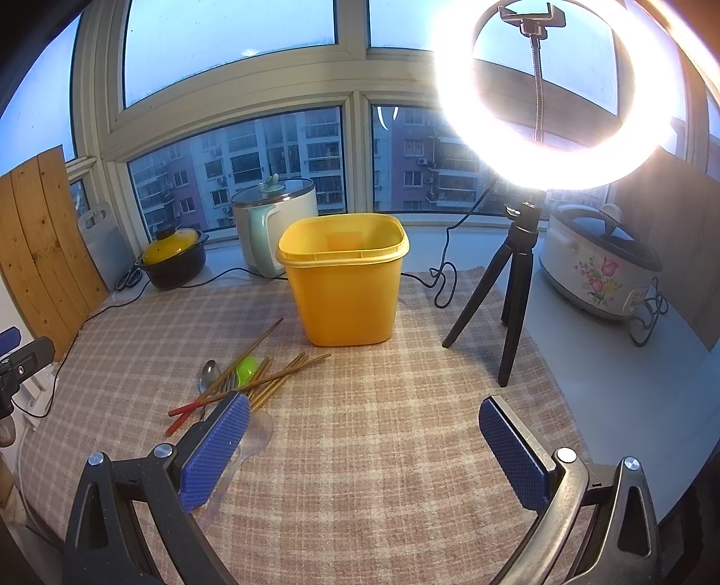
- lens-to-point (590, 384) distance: 27.6cm
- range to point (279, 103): 45.0cm
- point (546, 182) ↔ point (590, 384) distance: 27.7cm
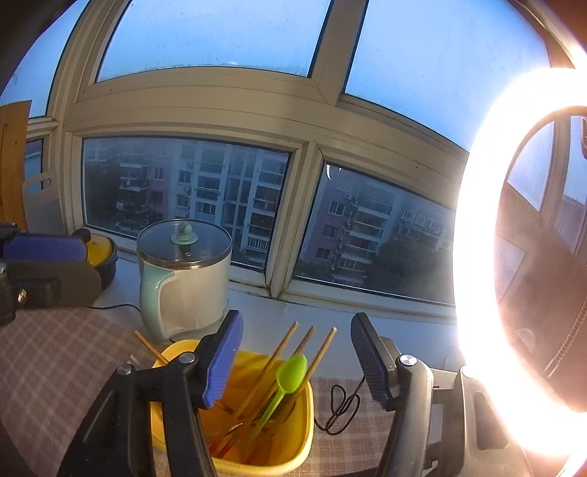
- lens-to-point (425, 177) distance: 37.7cm
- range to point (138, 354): 27.3cm
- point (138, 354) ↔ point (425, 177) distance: 60.8cm
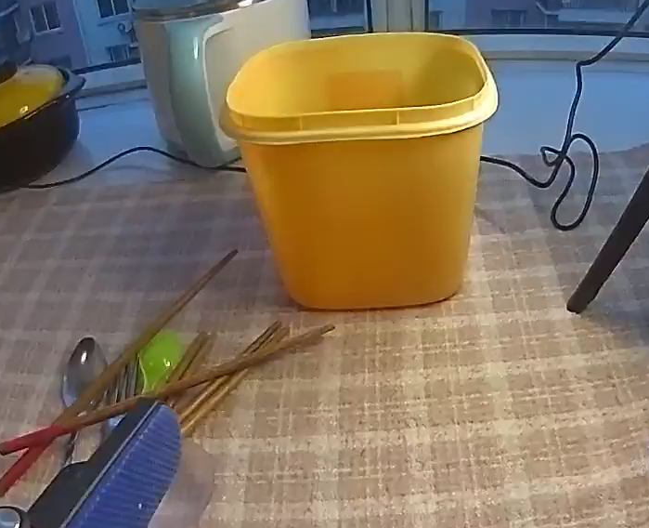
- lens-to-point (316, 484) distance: 27.5cm
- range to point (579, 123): 51.7cm
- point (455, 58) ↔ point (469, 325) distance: 16.5cm
